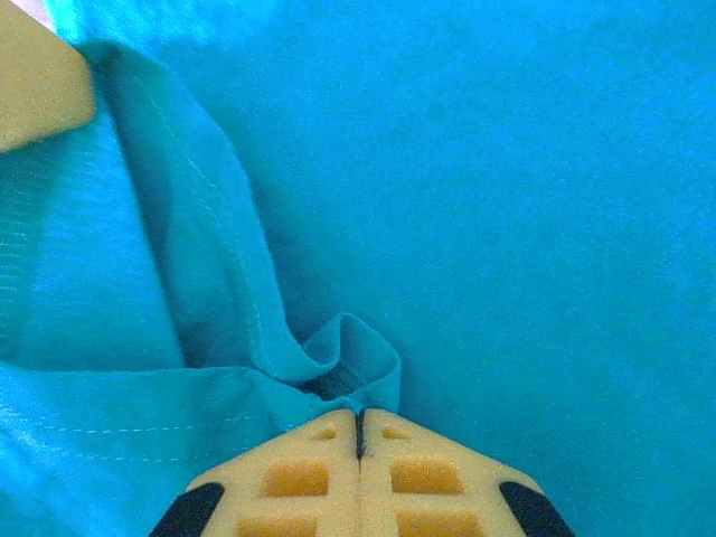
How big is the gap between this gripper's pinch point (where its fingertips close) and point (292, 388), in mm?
19

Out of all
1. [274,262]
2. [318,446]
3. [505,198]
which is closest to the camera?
[318,446]

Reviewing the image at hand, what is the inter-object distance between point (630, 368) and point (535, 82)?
6.4 centimetres

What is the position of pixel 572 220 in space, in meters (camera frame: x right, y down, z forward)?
(0.046, -0.010, 0.092)

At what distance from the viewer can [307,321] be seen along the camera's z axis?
0.113 metres

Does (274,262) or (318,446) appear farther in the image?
(274,262)

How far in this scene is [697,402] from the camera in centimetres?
8.2

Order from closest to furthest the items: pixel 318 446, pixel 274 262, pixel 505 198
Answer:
pixel 318 446
pixel 505 198
pixel 274 262

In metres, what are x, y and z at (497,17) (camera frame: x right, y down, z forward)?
(0.033, -0.058, 0.100)

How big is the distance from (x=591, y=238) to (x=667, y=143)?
0.023m

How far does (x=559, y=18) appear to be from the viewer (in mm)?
95

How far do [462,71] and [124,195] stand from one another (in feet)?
0.283

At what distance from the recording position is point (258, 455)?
0.071 m

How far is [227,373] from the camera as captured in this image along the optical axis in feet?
0.339

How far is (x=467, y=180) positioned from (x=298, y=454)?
68mm

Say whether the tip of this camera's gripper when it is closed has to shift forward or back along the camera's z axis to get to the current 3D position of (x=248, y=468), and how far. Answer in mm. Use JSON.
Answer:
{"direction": "back", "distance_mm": 25}

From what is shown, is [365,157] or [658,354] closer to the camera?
[658,354]

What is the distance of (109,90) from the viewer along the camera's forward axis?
10.9 cm

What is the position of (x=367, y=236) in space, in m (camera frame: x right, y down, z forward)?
(0.004, -0.008, 0.109)

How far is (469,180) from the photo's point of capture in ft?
0.329

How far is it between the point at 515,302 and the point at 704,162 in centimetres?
4.4

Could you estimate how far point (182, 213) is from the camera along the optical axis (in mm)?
114

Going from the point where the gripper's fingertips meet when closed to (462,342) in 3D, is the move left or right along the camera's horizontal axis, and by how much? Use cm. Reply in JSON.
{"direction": "right", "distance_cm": 2.3}

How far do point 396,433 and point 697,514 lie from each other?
0.192ft

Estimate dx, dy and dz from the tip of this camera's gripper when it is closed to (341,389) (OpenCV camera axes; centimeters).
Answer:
(-0.4, -0.6, 1.4)

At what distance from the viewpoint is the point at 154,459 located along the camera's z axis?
0.343 feet
